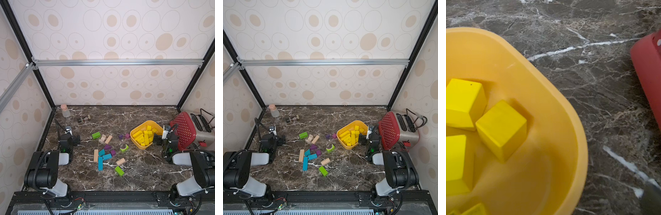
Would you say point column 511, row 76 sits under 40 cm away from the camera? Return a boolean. true
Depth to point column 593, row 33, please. roughly 28.6 cm
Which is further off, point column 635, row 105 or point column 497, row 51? point column 635, row 105
